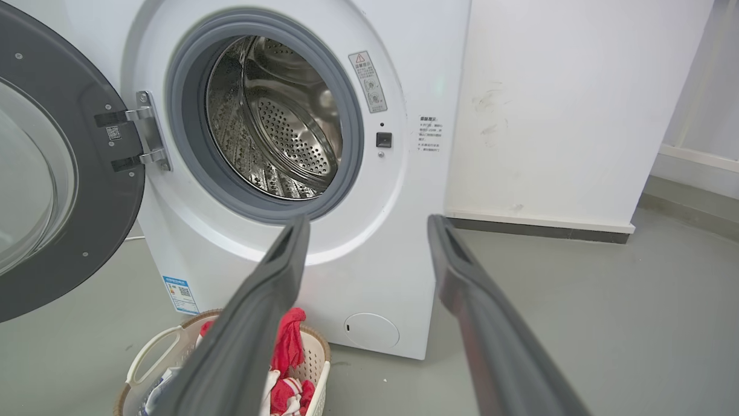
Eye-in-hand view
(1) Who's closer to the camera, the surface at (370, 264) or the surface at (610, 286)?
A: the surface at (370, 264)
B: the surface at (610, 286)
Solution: A
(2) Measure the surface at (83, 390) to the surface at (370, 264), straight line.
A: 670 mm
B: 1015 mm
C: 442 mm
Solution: A
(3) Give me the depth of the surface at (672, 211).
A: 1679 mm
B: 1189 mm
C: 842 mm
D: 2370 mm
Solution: B
